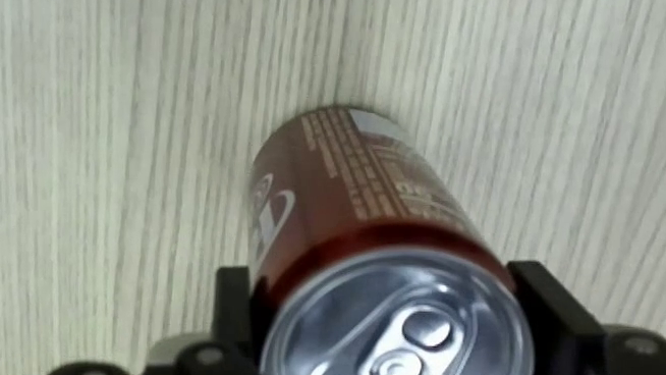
By my estimate, the can at (394, 302) is 14.5cm from the camera.
The camera sees the tabletop at (43, 123) at a depth of 22.5cm.
When the spot at (632, 298) and the spot at (421, 282) are compared by camera distance, the farther is the spot at (632, 298).
Between the spot at (10, 93) and the tabletop at (43, 123), the distance is 1.3cm.
distance from the spot at (421, 282) to the can at (394, 302) is roughly 0.6cm
The real-world distance between the spot at (433, 188) and the spot at (17, 9) is approximately 13.2cm.
The spot at (17, 9) lies at roughly 21.2cm from the camera.
The camera sees the spot at (167, 374) at a depth of 12.2cm.
